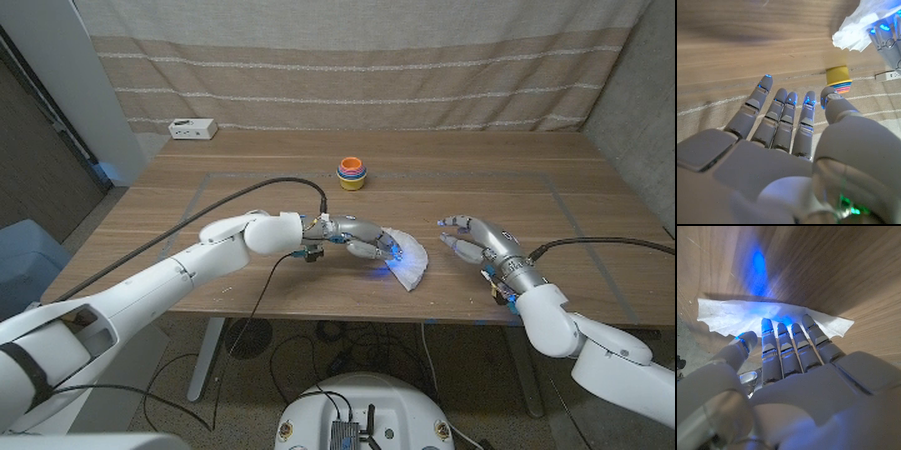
Q1. Nearer to camera: point column 721, row 314, or point column 835, row 249?
A1. point column 835, row 249

Q2. Nearer to camera: point column 784, row 266, or point column 834, row 334?
A2. point column 784, row 266

Q3. Nearer to camera: point column 804, row 288, or point column 885, row 332?
A3. point column 804, row 288

Q4. distance from camera to point column 842, row 272? [centimeters]
A4. 11.2

Q5. How far is point column 804, row 288 located from point column 842, row 272? [centimeters]
A5. 3.7

